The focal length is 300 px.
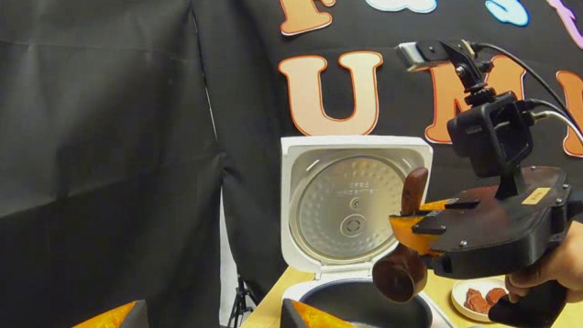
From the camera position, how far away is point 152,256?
2.374ft

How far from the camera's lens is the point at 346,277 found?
0.481 metres

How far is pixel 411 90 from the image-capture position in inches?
31.46

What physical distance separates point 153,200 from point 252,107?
1.663ft

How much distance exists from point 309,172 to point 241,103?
68.8 centimetres

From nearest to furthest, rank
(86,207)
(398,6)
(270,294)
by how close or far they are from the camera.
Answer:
(86,207), (270,294), (398,6)

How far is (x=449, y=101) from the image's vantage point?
2.478ft

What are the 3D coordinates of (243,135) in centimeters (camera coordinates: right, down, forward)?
(-17.0, -11.9, 104.2)

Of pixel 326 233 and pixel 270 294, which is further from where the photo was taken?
pixel 270 294

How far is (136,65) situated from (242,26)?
489 millimetres

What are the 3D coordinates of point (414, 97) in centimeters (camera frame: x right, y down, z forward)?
(37.4, -22.1, 79.8)

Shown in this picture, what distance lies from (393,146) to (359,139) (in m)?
0.052

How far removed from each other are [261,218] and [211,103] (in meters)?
0.525

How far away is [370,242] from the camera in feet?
1.587

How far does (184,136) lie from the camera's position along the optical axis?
2.934 feet

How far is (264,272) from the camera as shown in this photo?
1.107m

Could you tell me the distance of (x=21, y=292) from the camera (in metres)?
0.338

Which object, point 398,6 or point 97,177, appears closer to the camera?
point 97,177

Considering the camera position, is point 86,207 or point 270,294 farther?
point 270,294

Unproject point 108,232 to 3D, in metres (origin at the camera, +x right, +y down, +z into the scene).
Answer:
(-0.430, 0.184, 0.582)

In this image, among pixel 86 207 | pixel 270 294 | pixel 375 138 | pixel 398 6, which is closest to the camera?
pixel 375 138

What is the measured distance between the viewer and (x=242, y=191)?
1082 mm

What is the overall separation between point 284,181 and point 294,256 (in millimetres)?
155
